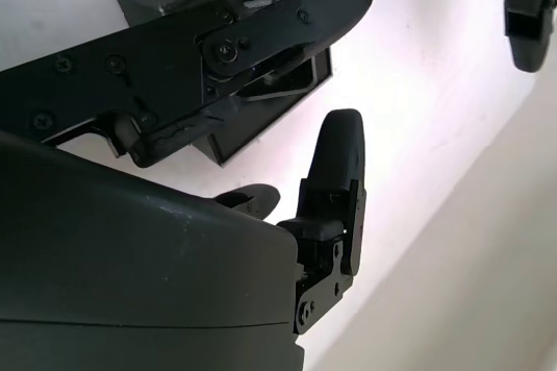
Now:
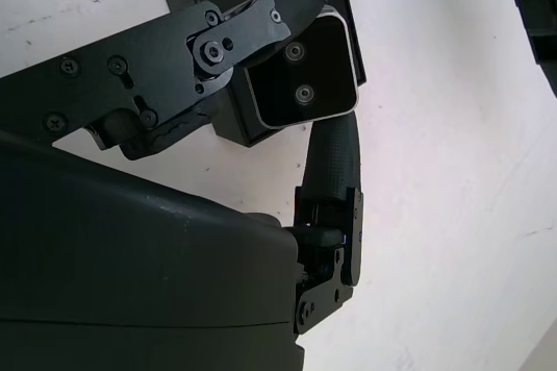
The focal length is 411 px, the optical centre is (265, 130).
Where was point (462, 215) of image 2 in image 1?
[392, 142]
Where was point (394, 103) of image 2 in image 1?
[349, 63]
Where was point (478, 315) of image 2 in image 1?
[392, 211]
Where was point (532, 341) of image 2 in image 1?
[426, 216]
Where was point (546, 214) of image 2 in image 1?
[455, 123]
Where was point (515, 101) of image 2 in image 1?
[452, 35]
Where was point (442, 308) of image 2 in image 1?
[366, 215]
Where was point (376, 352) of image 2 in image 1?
hidden
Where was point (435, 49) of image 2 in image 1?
[393, 2]
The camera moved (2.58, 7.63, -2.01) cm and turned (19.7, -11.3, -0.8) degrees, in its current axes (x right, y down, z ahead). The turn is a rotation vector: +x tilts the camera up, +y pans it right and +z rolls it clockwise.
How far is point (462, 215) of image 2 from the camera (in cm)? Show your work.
Match in image 1: (392, 142)
Lens distortion: small
Corrected for the turn = (392, 142) rotated by (-19.7, 11.3, 0.8) degrees = (502, 302)
Disparity in y = 302 - 215 = 87 px
Pixels from centre = 302 - 130 = 172 px
Depth = (focal length * move down - pixels from centre * move ahead) / disparity = (411 * 7.63 - 172 * (-2.01)) / 87 = (3135.93 - (-345.72)) / 87 = 3481.65 / 87 = 40.0 cm
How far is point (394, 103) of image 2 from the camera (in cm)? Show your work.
Match in image 1: (349, 63)
Lens distortion: small
Corrected for the turn = (349, 63) rotated by (-19.7, 11.3, 0.8) degrees = (439, 208)
Disparity in y = 208 - 103 = 105 px
Pixels from centre = 208 - 130 = 78 px
Depth = (focal length * move down - pixels from centre * move ahead) / disparity = (411 * 7.63 - 78 * (-2.01)) / 105 = (3135.93 - (-156.78)) / 105 = 3292.71 / 105 = 31.4 cm
